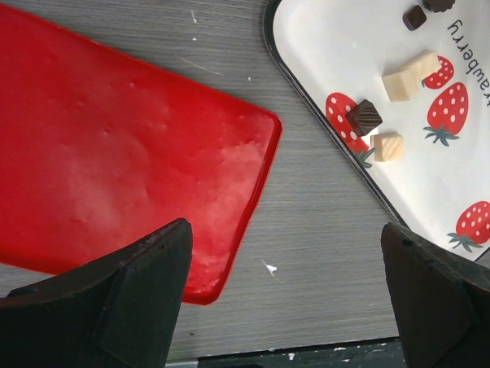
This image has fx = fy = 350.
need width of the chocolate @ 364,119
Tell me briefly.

roughly 1.1 in

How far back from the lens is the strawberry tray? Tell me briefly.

15.3 in or so.

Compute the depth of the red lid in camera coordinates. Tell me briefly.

It's 11.9 in away.

